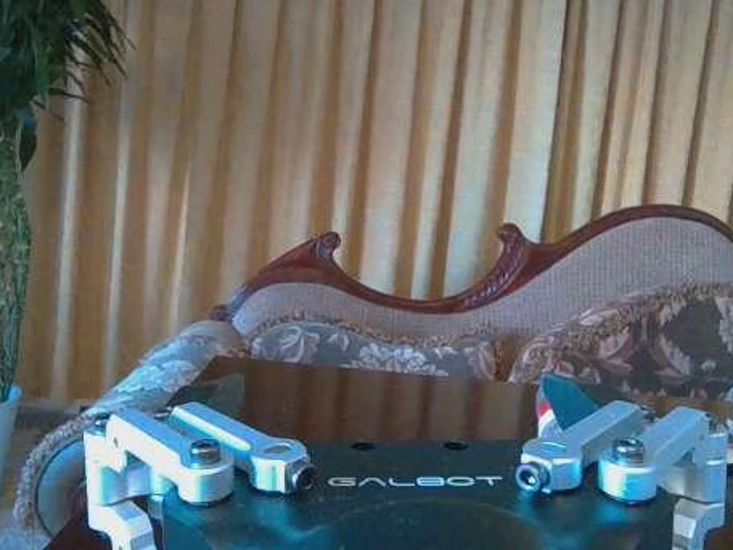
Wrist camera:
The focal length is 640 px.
Input: What's the depth to the spot at pixel (655,250)?
A: 1.95 m
B: 1.00 m
Output: A: 1.95 m
Input: Which is farther from the spot the photo was taken from, the spot at pixel (42,213) or the spot at pixel (55,39)?
A: the spot at pixel (55,39)
B: the spot at pixel (42,213)
Output: B: the spot at pixel (42,213)
Input: the depth at the spot at pixel (52,304)?
A: 3.55 m
B: 2.48 m
C: 5.08 m
Output: B: 2.48 m
Input: Find the distance between the spot at pixel (161,94) and the camera.
A: 1.27 m
B: 2.40 m
Output: B: 2.40 m
Input: From where this photo was taken, how far away is the spot at pixel (103,84)?
A: 2.39 m
B: 11.18 m
C: 5.17 m
D: 24.17 m
Output: A: 2.39 m
Input: How far is the spot at pixel (77,100) from me, looking through this camera?
A: 2.37 m
B: 1.55 m
Output: A: 2.37 m
